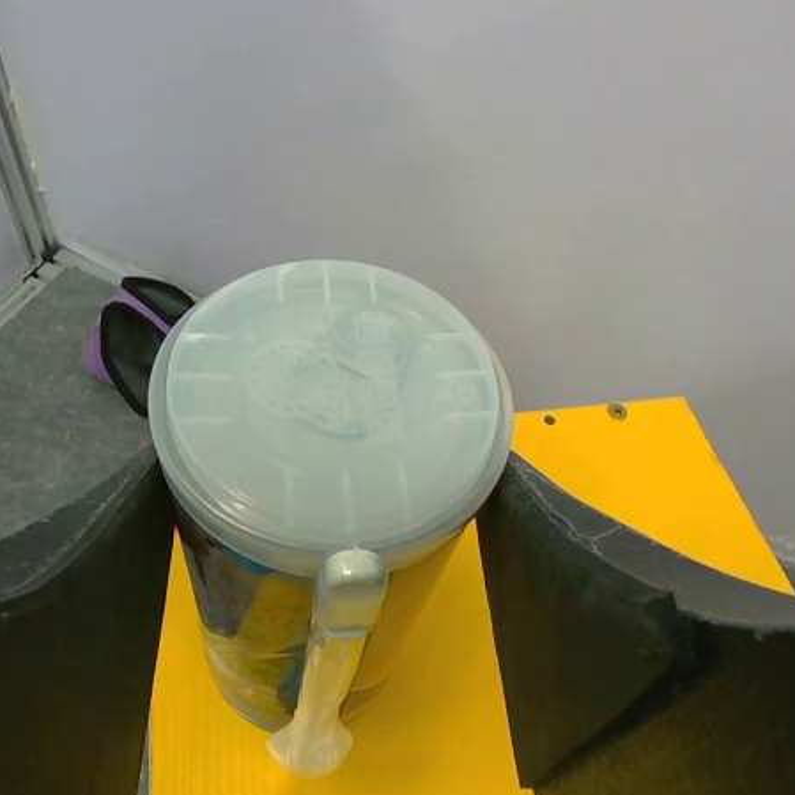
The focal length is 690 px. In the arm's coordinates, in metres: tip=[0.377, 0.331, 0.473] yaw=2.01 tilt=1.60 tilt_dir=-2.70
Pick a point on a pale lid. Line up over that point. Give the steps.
Pale lid: at (330, 409)
Spot straight below the gripper: (327, 462)
Offset right in the image ~ -0.002 m
Offset up in the image ~ -0.010 m, after correcting for the viewing angle (in raw pixels, the point is above the landing spot)
Image right, in the arm's axes = (cos(yaw), sin(yaw)) = (cos(2.01), sin(2.01)) = (-0.425, 0.905)
Image up, in the arm's axes = (-sin(yaw), cos(yaw)) = (-0.905, -0.425)
Move = offset right * image right + offset up * image up = -0.002 * (-0.425, 0.905) + (-0.010) * (-0.905, -0.425) = (0.010, 0.002) m
Target = tip + move = (0.377, 0.331) + (0.010, 0.002) = (0.387, 0.333) m
Distance to move = sqrt(0.010**2 + 0.002**2) = 0.010 m
Lined up before moving (within 0.02 m)? 0.010 < 0.02, so yes
